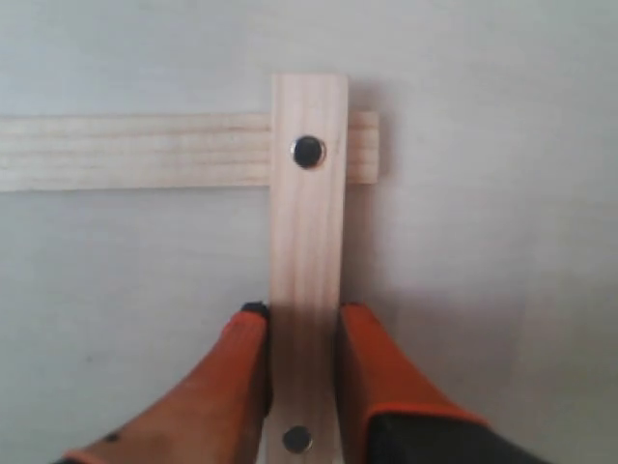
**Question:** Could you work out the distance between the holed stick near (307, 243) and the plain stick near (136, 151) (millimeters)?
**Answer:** Approximately 46 mm.

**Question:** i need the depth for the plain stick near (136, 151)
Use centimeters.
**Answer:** Approximately 11.2 cm.

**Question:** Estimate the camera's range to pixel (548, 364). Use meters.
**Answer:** Approximately 0.138 m.

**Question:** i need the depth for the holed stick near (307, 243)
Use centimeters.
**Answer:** Approximately 10.7 cm.

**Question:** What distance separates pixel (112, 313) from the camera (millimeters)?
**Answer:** Approximately 130 mm.

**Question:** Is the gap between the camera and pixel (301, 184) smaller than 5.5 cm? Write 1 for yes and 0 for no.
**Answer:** 0

